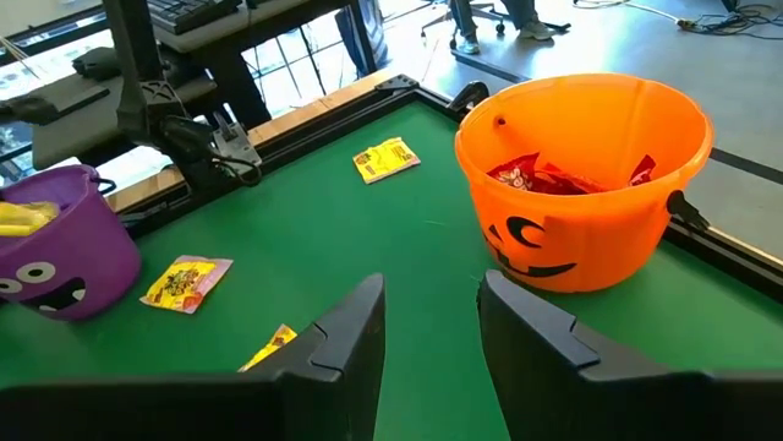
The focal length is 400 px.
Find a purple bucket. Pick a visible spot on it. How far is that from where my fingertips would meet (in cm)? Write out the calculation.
Where the fingertips would meet: at (436, 288), depth ~ 10.9 cm
Purple bucket: at (71, 265), depth ~ 40.9 cm
Ahead = object depth - fingertip depth = 40.9 - 10.9 = 30.0 cm
Right of the fingertips ~ -35.1 cm
Down from the fingertips ~ 2.8 cm
Straight-line distance = sqrt(ahead**2 + right**2 + down**2) = sqrt(30.0**2 + (-35.1)**2 + 2.8**2) = 46.3 cm
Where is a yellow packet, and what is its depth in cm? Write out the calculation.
Pixel: (387, 158)
Opposite edges: (359, 169), (409, 149)
Size in the image = sqrt((409 - 359)**2 + (169 - 149)**2) = 54 px
Real size ~ 7.7 cm
Depth = focal length * real size / size in the image = 400 * 7.7 / 54 = 57.0 cm
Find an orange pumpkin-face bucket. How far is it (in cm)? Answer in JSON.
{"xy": [569, 243], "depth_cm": 28.4}
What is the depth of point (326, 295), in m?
0.414
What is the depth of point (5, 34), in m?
2.384
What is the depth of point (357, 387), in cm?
6.4
